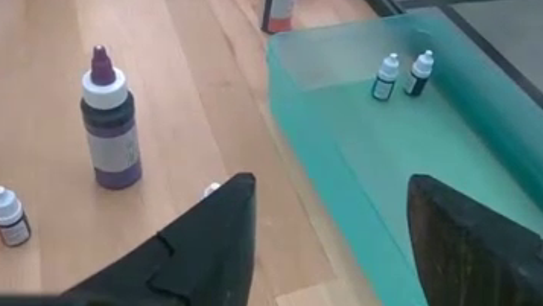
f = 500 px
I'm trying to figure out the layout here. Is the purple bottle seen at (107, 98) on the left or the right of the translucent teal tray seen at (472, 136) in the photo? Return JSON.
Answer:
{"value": "left"}
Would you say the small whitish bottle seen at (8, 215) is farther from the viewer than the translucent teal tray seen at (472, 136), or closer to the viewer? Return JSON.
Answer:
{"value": "closer"}
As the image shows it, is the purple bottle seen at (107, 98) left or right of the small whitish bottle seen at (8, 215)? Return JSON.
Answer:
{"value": "right"}
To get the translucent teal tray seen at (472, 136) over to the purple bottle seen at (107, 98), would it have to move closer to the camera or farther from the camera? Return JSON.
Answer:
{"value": "closer"}
